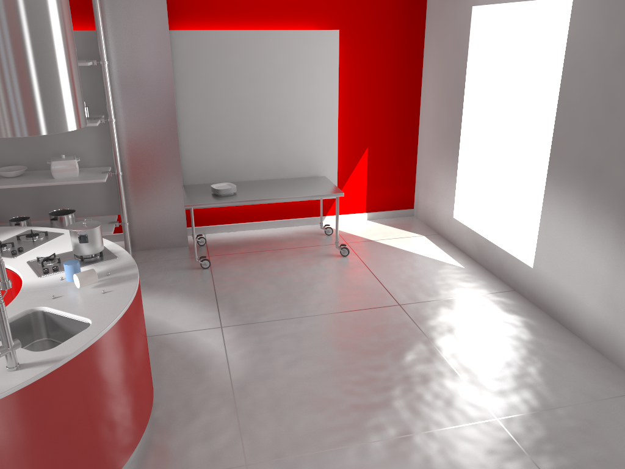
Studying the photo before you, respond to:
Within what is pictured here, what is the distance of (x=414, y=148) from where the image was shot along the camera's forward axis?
6.55 meters

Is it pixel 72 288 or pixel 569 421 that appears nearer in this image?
pixel 72 288

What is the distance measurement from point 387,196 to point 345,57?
1734 mm

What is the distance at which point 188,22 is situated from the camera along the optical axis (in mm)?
5478

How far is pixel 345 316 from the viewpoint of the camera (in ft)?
14.5

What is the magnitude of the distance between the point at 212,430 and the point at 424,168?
4249 millimetres

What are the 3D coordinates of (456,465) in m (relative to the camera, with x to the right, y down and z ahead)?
(0.77, 1.23, 2.89)

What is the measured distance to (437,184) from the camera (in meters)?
6.12

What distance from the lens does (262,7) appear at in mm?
5600

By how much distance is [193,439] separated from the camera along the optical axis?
3.08 m

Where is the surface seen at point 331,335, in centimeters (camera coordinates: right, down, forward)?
(14, 77, 414)

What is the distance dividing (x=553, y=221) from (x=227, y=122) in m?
3.26

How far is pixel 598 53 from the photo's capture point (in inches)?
144

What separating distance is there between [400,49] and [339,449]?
4.58 meters

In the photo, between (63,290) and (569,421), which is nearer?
(63,290)

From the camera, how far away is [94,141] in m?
5.36

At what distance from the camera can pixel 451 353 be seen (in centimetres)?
389

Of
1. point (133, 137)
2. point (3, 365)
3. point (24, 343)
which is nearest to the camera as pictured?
point (3, 365)

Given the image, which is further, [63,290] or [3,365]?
[63,290]

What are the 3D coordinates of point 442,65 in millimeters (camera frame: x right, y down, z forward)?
(1389, -1799, 5771)

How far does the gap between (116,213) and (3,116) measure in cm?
286

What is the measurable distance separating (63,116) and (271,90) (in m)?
2.90

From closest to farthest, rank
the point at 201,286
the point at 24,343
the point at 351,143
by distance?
the point at 24,343, the point at 201,286, the point at 351,143
